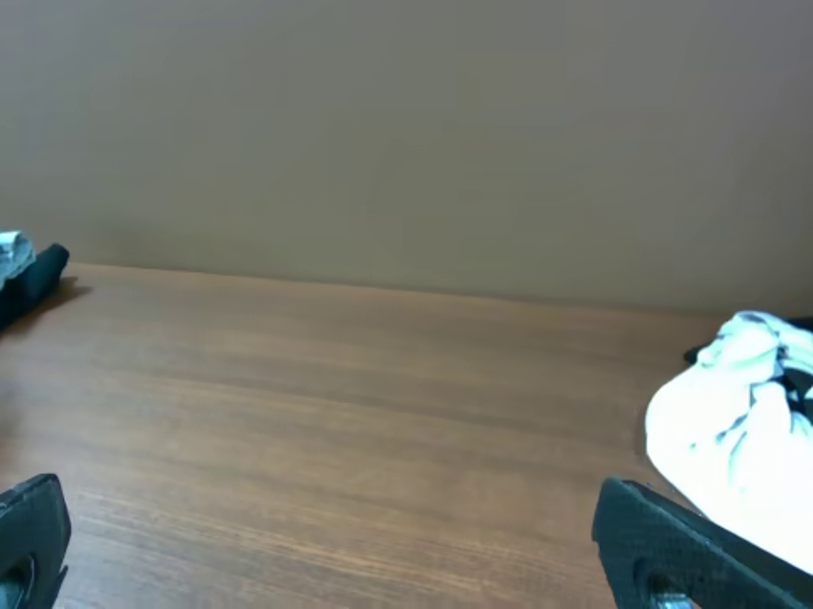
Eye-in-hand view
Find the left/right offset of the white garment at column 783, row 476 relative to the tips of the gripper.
right: 0.274 m
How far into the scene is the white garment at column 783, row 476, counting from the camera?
0.341 m
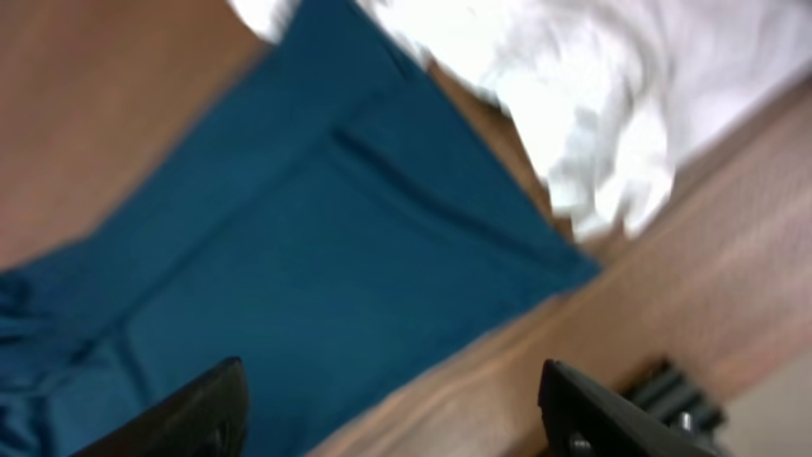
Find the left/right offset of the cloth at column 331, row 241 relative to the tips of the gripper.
left: 0.071 m
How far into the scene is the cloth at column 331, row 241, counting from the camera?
0.404 m
